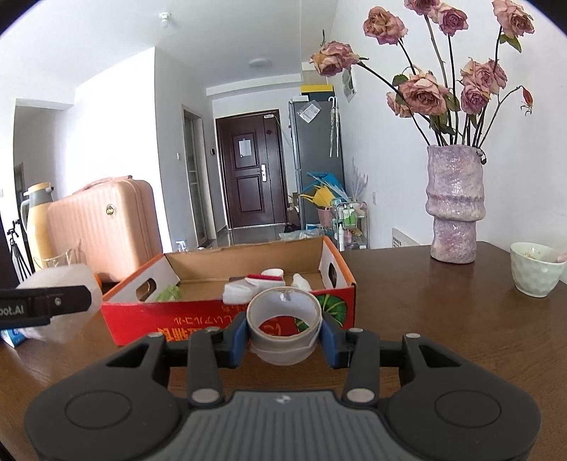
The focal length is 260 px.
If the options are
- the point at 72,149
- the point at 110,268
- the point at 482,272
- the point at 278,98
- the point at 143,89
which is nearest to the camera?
the point at 482,272

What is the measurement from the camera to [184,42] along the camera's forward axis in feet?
6.961

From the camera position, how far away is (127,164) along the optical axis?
246.7 cm

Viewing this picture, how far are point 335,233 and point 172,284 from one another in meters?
1.881

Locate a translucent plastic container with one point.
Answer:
[60,325]

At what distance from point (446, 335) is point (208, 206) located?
411.5 cm

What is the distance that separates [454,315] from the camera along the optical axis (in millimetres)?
303

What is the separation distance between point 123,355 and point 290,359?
0.261ft

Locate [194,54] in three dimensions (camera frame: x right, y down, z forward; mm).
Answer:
(-1165, -2588, 2501)

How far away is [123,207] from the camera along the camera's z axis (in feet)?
1.568

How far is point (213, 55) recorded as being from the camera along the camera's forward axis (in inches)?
104.71

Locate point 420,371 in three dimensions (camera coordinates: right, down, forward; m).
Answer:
(0.039, 0.033, 0.063)

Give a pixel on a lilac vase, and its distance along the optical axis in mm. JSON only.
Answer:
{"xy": [454, 206], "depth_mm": 426}

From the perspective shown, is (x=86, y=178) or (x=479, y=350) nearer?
(x=479, y=350)

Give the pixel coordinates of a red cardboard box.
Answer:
[227,319]

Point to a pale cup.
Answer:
(536,268)

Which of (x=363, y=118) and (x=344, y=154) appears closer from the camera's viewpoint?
(x=363, y=118)

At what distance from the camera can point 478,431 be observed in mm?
35

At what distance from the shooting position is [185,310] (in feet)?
0.919

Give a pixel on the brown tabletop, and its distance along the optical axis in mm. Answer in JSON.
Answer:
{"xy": [425, 319], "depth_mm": 309}

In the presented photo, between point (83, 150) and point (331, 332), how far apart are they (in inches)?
145.65

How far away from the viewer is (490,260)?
459 millimetres
